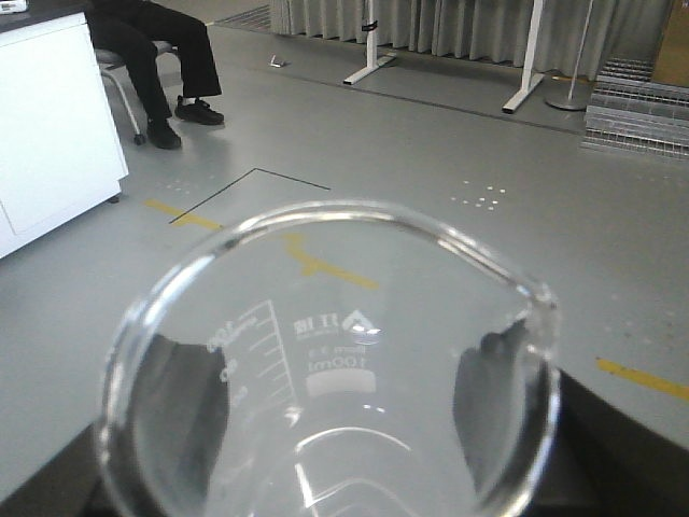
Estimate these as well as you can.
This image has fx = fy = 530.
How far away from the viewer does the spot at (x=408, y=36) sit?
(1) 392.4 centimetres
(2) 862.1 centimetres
1
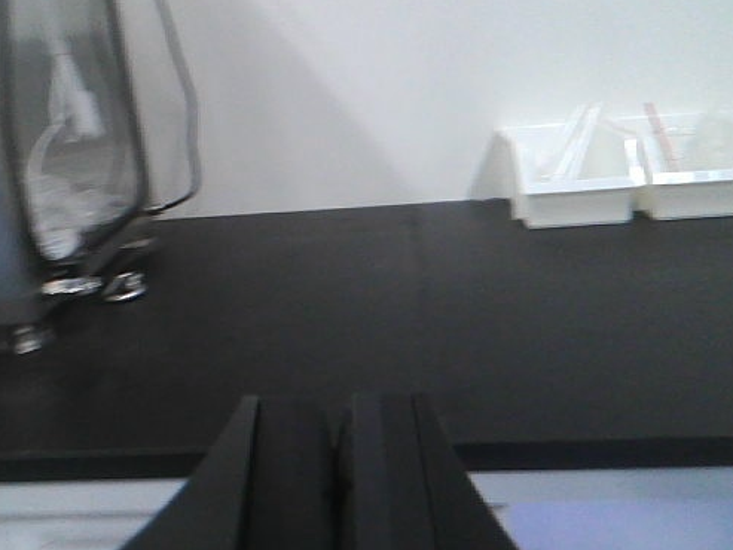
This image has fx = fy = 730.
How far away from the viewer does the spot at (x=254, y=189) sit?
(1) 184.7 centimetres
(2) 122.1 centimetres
2
